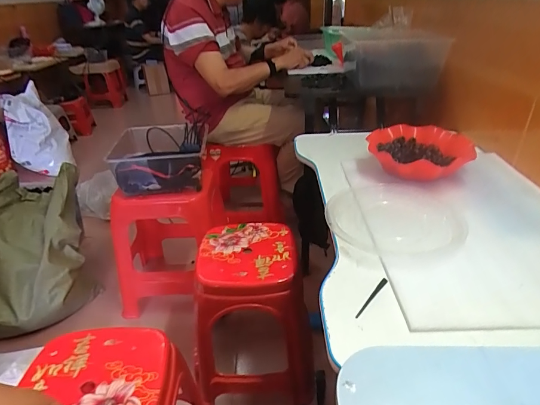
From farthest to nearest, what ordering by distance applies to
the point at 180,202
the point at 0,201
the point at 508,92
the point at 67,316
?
1. the point at 0,201
2. the point at 67,316
3. the point at 180,202
4. the point at 508,92

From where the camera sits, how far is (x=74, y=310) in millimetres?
1403

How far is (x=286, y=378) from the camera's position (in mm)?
991

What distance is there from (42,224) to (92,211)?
1.897 ft

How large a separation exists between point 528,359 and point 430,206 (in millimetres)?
341

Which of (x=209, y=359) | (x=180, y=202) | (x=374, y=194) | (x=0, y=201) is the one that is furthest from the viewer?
(x=0, y=201)

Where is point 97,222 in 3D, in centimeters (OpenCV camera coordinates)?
(-93.3, 10.8, 198.7)

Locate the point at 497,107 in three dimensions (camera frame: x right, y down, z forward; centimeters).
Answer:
(54.0, -22.5, 87.1)

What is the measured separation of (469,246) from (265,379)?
662 mm

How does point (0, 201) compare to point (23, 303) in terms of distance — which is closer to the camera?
point (23, 303)

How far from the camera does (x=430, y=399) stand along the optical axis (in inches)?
12.84

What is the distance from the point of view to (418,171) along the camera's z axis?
739mm

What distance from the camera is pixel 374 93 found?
1.148 m

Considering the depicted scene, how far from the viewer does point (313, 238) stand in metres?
1.461

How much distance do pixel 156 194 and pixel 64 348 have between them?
58.2cm

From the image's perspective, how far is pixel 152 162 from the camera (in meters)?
1.151

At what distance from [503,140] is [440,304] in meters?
0.566

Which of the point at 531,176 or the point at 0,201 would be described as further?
the point at 0,201

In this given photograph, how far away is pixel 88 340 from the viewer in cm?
74.0

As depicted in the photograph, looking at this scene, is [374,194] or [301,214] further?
[301,214]

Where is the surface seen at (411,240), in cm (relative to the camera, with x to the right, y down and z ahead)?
(23.3, 6.3, 60.6)

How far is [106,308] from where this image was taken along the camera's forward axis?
56.70 inches

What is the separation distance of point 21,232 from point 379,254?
140.5 centimetres
